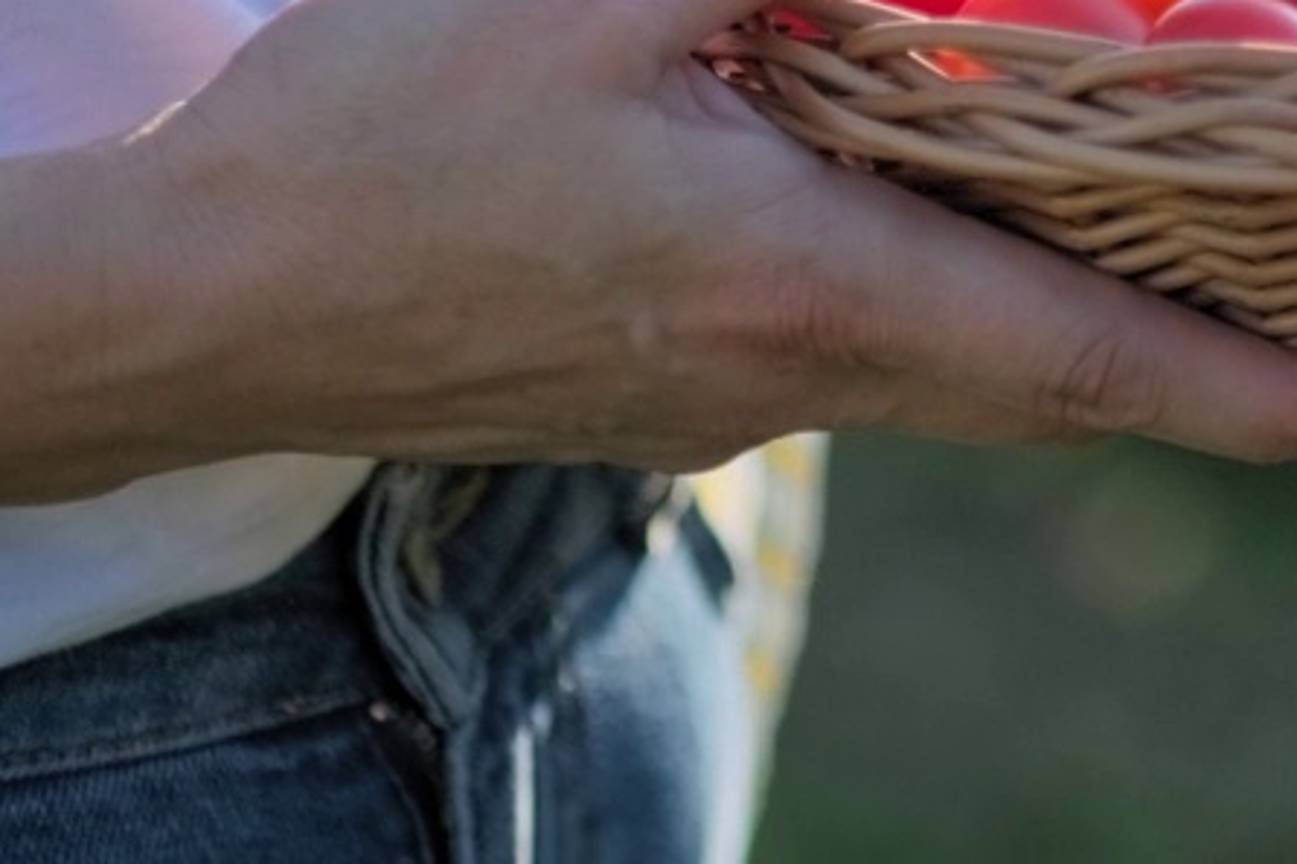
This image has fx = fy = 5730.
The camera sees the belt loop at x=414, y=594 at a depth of 109.2 cm.
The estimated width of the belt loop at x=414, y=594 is 1.5 cm.
